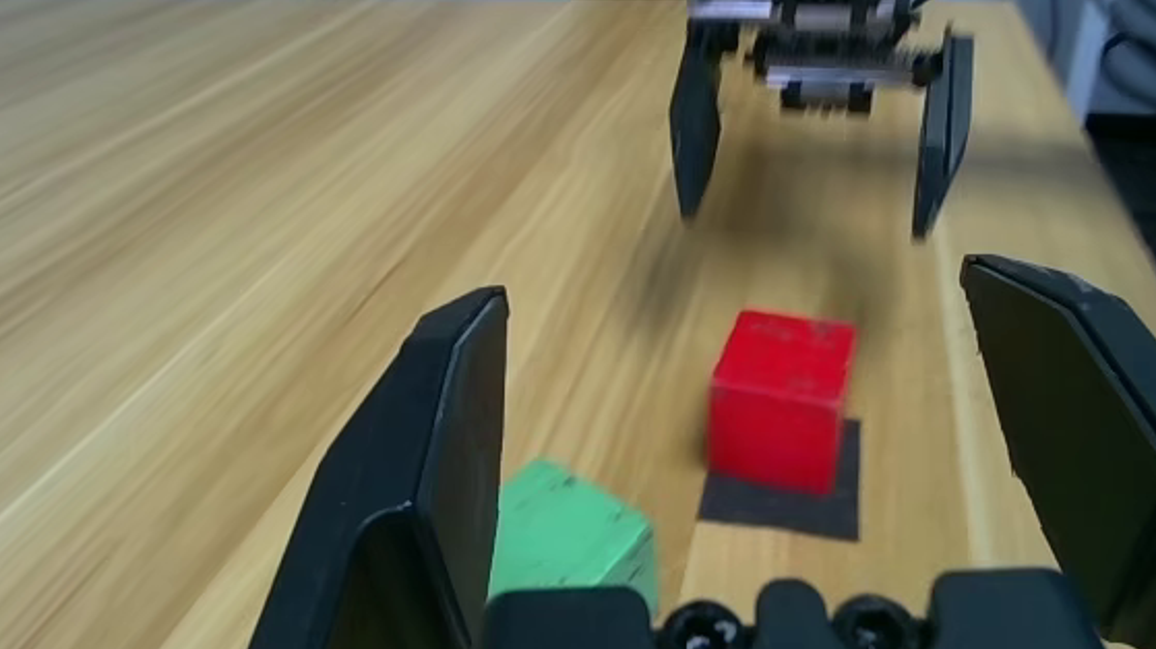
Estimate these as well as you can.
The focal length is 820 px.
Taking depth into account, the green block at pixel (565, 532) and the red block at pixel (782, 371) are 85 mm apart.
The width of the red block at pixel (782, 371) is 39 mm.
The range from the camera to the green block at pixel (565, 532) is 200 mm.
